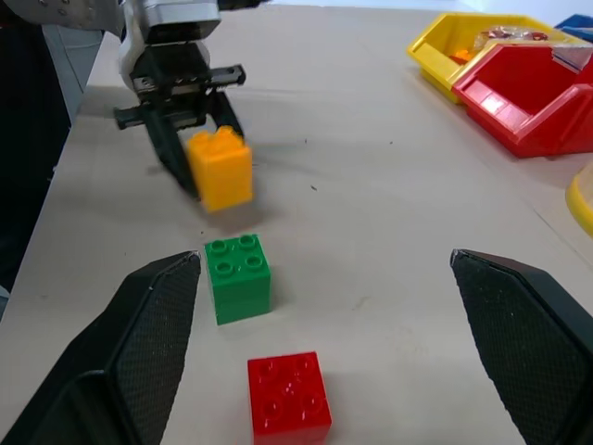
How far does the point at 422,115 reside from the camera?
42.4 cm

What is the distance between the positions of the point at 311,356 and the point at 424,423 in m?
0.07

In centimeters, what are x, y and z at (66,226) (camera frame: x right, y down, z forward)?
(-15.3, 0.3, 24.8)

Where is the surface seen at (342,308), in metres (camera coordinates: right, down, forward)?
(0.030, 0.052, 0.222)

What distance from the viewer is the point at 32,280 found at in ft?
0.71

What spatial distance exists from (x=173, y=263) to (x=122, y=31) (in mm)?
284

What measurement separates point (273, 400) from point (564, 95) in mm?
383

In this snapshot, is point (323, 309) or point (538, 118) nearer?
point (323, 309)

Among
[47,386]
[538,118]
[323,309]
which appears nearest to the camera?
[47,386]

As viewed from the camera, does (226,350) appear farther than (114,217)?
No

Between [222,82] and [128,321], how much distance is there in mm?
246

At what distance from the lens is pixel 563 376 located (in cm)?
6.2

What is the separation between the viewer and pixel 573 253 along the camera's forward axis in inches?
11.04

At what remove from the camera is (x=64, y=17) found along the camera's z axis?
29.5 centimetres

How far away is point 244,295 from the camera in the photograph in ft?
0.65

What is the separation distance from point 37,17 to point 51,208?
0.554ft

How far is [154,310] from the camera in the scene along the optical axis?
7.1 centimetres

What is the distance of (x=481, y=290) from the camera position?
0.289 ft

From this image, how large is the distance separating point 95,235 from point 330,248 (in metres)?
0.16

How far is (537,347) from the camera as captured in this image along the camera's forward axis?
0.07 m

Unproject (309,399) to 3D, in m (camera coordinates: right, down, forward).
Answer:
(0.007, 0.074, 0.153)

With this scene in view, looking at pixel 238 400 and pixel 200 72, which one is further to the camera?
pixel 200 72

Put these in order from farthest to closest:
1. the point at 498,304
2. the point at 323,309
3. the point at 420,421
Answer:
the point at 323,309
the point at 420,421
the point at 498,304
